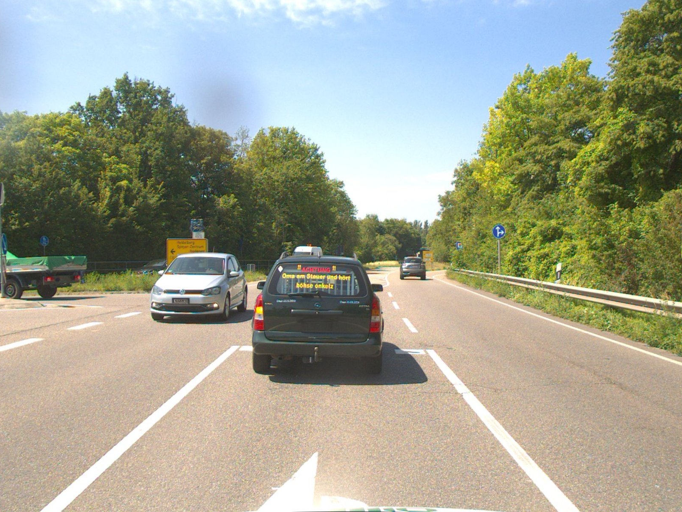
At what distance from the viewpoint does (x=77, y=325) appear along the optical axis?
14.0 metres

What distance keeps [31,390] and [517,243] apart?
89.6ft

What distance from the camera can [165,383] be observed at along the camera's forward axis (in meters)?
7.92

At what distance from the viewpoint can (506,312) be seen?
18716 mm

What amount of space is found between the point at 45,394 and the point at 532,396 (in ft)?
16.9

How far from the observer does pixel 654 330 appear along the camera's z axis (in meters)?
12.1

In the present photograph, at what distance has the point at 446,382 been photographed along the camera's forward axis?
826 centimetres

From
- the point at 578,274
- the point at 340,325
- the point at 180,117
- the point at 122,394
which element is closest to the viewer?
the point at 122,394

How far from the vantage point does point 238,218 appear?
62371 mm

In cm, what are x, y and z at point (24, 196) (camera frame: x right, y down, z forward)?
(-1899, -342, 4135)

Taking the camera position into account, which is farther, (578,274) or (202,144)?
(202,144)

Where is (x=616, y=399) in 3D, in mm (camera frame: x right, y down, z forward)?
(2976, 1469, 7407)

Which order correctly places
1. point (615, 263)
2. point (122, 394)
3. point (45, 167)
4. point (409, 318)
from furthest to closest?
point (45, 167) > point (615, 263) > point (409, 318) > point (122, 394)

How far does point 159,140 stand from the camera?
5411cm

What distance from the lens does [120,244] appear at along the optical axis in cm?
4879

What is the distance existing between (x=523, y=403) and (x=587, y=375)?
2.15 m

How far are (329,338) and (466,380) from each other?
179cm

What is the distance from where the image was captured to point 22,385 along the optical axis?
7.79 m

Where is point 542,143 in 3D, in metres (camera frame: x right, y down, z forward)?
(10.95, -5.81, 37.31)

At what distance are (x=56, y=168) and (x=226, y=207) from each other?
1554 cm

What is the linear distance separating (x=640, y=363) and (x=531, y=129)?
116ft

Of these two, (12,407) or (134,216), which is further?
(134,216)

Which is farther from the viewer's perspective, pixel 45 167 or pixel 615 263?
pixel 45 167
